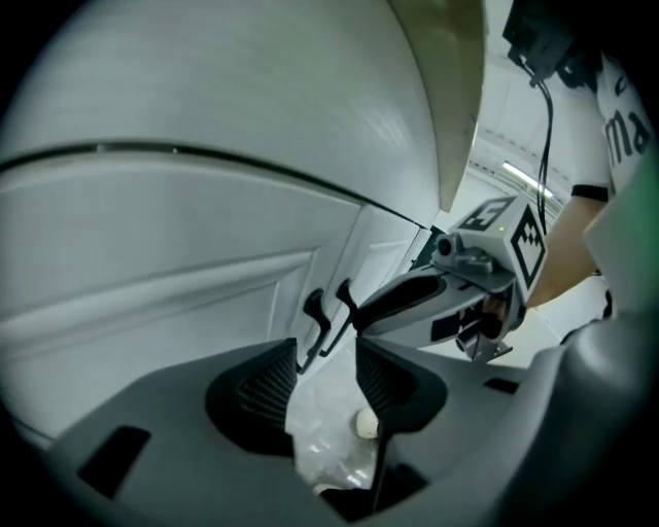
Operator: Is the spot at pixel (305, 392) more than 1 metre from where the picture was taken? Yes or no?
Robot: No
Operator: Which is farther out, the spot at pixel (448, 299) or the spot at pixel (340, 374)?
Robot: The spot at pixel (340, 374)
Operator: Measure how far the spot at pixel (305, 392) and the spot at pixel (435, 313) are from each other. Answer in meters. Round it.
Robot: 0.63 metres
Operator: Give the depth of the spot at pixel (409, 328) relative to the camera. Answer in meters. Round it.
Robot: 0.10 metres
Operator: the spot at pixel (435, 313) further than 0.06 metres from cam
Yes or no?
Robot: Yes
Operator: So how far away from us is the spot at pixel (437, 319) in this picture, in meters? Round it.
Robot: 0.09 metres
